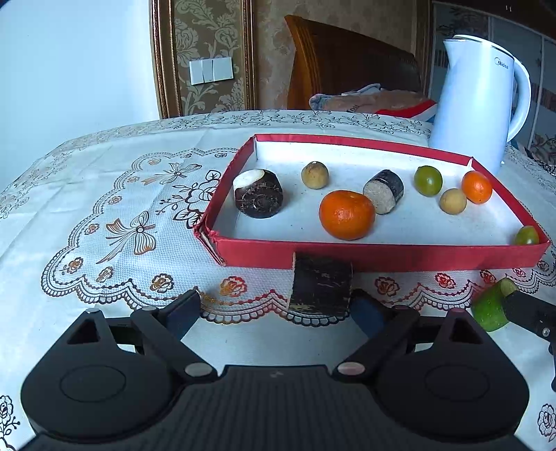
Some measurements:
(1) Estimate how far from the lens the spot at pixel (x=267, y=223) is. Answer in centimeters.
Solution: 22.1 cm
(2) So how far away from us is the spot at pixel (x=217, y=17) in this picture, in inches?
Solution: 26.7 in
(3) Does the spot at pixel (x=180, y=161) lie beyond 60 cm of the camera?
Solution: no
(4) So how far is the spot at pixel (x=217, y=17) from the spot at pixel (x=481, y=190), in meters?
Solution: 0.956 m
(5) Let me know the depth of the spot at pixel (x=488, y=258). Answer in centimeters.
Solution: 15.9 cm
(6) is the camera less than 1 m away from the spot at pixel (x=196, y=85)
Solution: yes
